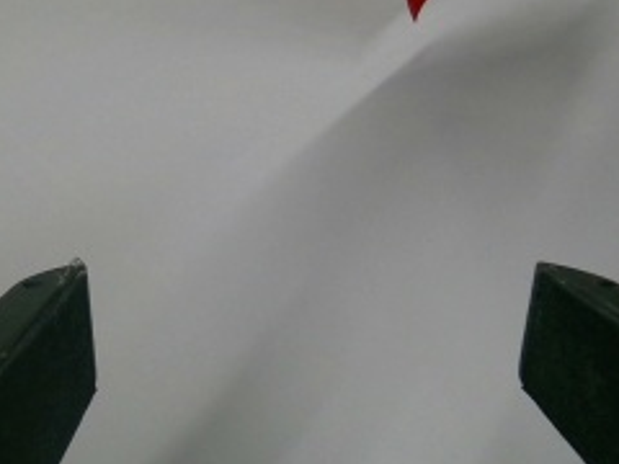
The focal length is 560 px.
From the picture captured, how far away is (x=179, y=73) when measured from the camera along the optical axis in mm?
245

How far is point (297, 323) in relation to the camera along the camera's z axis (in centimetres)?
17.3

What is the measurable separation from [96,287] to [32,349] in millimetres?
102

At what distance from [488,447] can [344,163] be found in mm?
114

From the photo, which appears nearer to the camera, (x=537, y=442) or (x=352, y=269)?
(x=537, y=442)

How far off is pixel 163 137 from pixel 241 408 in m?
0.115

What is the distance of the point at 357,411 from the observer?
158 mm

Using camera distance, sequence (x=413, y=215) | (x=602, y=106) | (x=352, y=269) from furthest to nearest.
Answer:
(x=602, y=106) → (x=413, y=215) → (x=352, y=269)

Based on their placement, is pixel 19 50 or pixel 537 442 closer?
pixel 537 442

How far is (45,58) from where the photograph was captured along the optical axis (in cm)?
24.0

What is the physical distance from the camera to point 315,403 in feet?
0.516

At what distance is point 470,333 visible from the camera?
181 mm

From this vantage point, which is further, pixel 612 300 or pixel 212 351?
pixel 212 351

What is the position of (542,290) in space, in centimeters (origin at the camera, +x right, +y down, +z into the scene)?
(3.8, 1.0, 9.6)

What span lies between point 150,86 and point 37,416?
0.620 feet

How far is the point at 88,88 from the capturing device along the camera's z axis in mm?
231

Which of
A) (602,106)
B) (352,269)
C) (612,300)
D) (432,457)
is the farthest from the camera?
(602,106)

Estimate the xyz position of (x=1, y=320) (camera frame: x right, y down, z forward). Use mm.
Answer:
(-43, 12, 74)

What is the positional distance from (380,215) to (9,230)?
130 mm

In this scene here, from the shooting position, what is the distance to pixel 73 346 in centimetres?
8.6

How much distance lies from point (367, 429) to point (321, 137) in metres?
0.120

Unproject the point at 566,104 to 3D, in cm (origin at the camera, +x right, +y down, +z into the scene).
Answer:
(11.5, -5.8, 27.1)

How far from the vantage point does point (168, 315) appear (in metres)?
0.168
